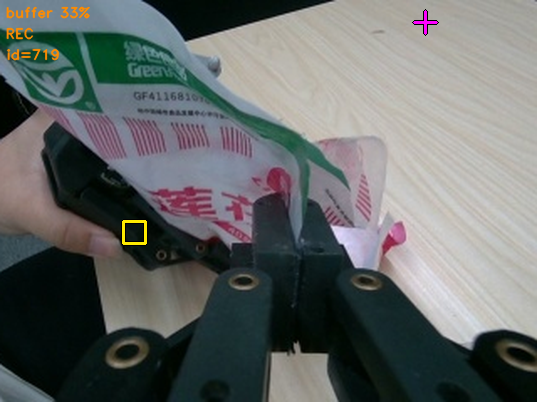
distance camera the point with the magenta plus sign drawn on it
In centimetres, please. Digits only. 47.0
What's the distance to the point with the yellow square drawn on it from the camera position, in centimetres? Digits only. 18.3
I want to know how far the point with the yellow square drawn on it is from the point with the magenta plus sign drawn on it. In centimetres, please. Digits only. 46.1
